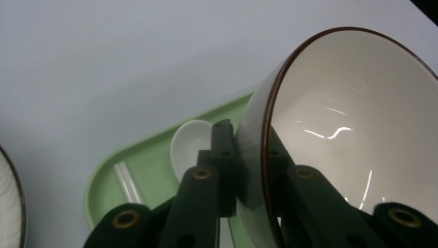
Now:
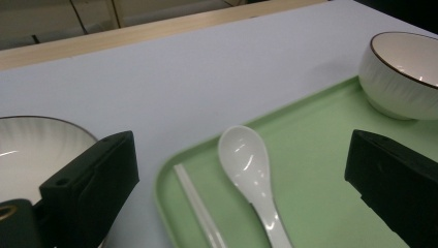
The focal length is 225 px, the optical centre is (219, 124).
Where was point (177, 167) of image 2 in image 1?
[117, 167]
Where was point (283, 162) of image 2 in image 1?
hidden
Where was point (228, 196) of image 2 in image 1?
hidden
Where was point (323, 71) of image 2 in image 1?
[301, 38]
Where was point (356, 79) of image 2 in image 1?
hidden
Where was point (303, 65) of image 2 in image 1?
[280, 26]
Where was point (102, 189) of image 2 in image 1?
on the gripper
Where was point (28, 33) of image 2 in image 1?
out of view
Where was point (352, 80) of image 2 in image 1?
hidden
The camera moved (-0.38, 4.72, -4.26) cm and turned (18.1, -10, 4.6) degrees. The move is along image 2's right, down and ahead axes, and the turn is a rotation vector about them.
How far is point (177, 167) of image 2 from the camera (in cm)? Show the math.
Match in image 1: (117, 167)
Lens distortion: small
With the camera's turn undone = (117, 167) rotated by (-18.1, 10, -4.6) degrees = (159, 250)
Parallax in y = 250 − 167 = 83 px
Pixels from centre = 250 − 124 = 126 px
Depth = (focal length × move down − pixels from centre × move ahead) ÷ parallax = (225 × 4.72 − 126 × (-4.26)) ÷ 83 = (1062 − (-536.76)) ÷ 83 = 1598.76 ÷ 83 = 19.3 cm
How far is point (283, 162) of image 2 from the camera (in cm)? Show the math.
Match in image 1: hidden, so can't triangulate
Depth ≈ 20.8 cm
